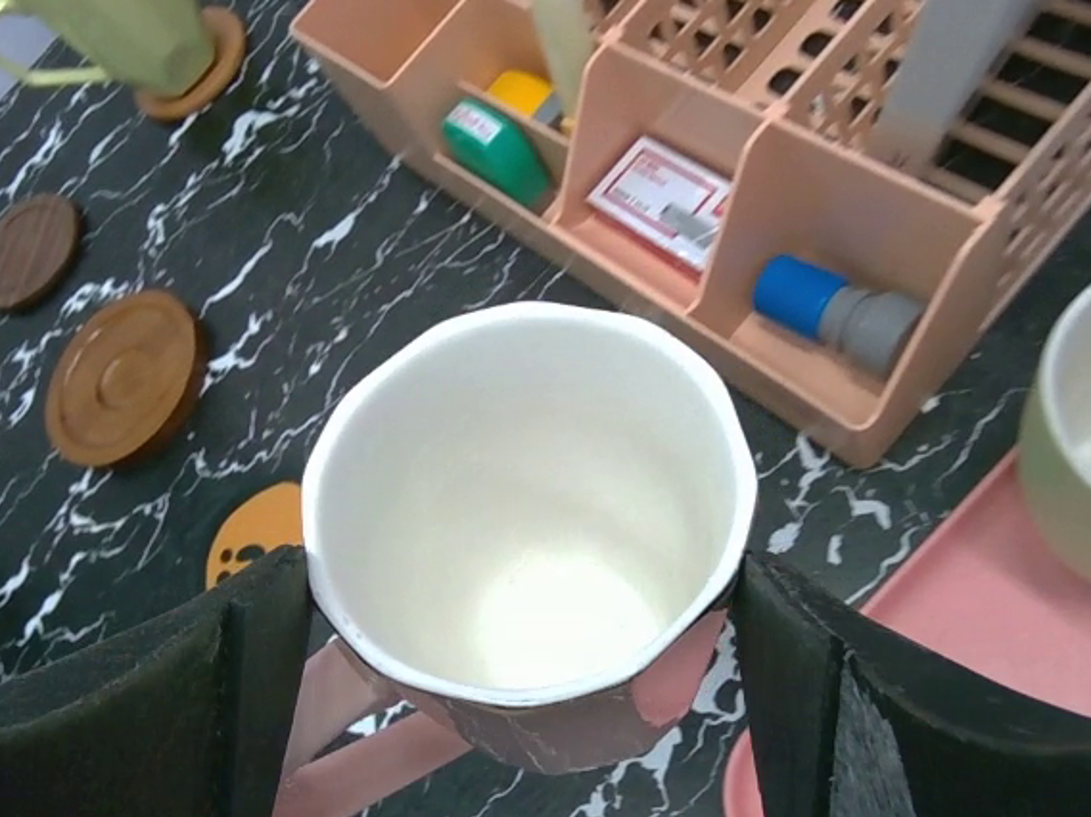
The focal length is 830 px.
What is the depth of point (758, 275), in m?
0.337
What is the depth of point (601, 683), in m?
0.118
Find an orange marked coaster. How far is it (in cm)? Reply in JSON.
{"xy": [163, 106], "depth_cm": 55.1}
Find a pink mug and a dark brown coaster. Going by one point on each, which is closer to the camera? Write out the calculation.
Pink mug: pixel (530, 484), depth ≈ 18.1 cm
Dark brown coaster: pixel (123, 384), depth ≈ 47.4 cm
Comparison: 18.1 < 47.4
Closer: pink mug
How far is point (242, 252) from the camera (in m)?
0.486
